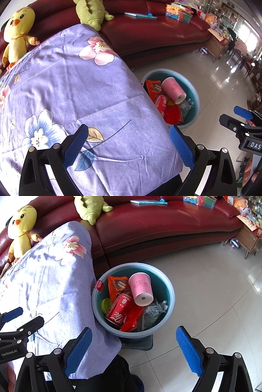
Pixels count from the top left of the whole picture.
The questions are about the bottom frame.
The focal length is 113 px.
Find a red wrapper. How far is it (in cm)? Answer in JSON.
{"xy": [132, 319], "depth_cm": 30.4}
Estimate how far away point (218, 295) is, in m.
0.737
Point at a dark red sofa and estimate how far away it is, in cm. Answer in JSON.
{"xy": [163, 221], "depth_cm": 57.8}
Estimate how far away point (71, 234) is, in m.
0.373
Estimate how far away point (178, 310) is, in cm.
71.8
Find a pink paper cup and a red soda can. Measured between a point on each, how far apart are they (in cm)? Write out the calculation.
Pink paper cup: pixel (141, 291), depth ≈ 29.8 cm
Red soda can: pixel (118, 310), depth ≈ 32.0 cm
Difference across the image ≈ 8.3 cm
Depth difference = 32.0 - 29.8 = 2.2 cm
Distance = √(difference across the image² + depth difference²) = √(8.3² + 2.2²) = 8.6 cm
